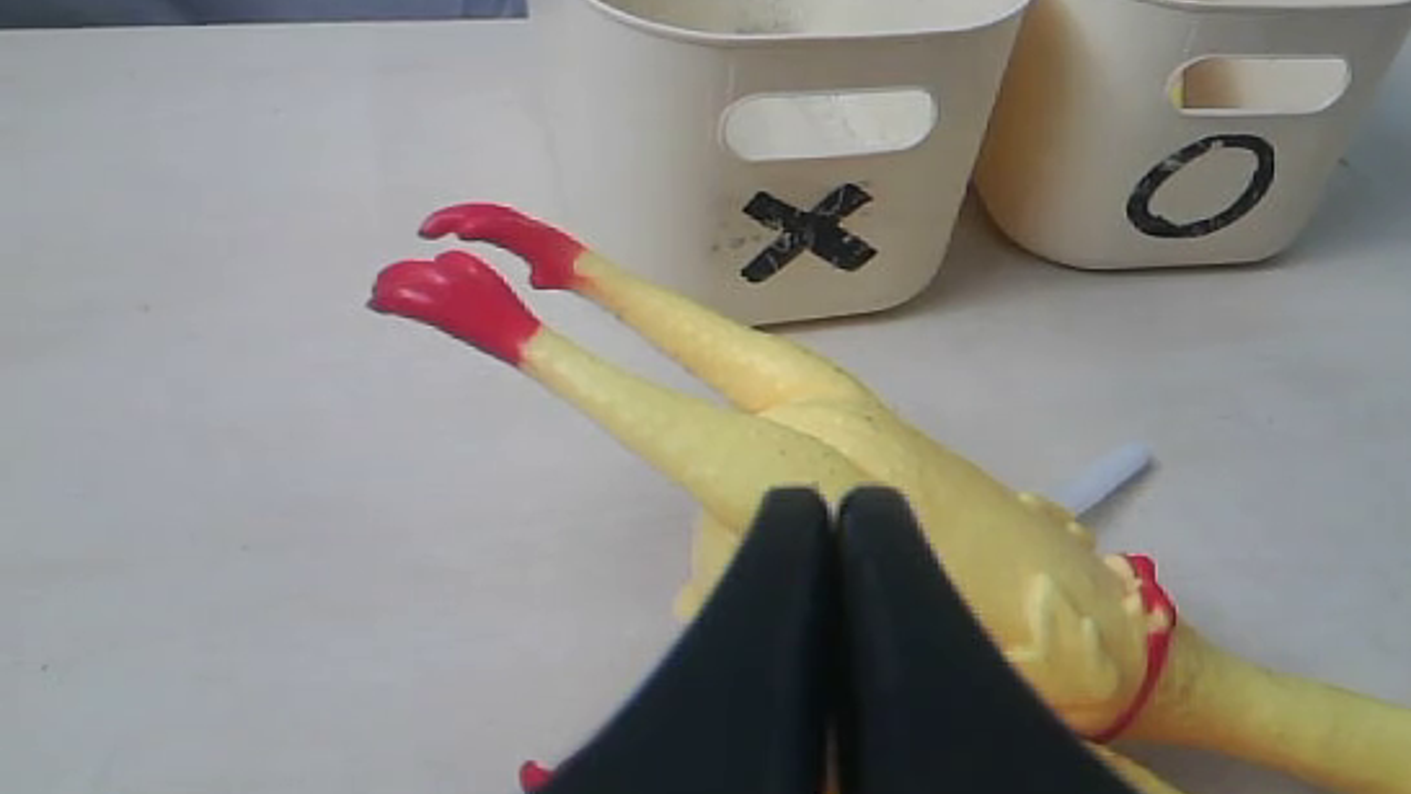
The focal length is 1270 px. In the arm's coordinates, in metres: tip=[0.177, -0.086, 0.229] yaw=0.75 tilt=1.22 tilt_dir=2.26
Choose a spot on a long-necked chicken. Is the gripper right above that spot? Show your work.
Long-necked chicken: pixel (931, 479)
Where the gripper would land: below the image
Gap right in the image ≈ 0.053 m
Gap up in the image ≈ 0.136 m
Image right, in the arm's axes = (cos(yaw), sin(yaw)) = (cos(0.75), sin(0.75)) = (0.732, 0.682)
Image up, in the arm's axes = (-sin(yaw), cos(yaw)) = (-0.682, 0.732)
Move = gap right · image right + gap up · image up = 0.053 · (0.732, 0.682) + 0.136 · (-0.682, 0.732) = (-0.054, 0.136) m
Target = tip + move = (0.177, -0.086) + (-0.054, 0.136) = (0.123, 0.050) m
Length of the move = √((-0.054)² + 0.136²) = 0.146 m
Lined up (within 0.02 m)? 0.146 ≥ 0.02, so no
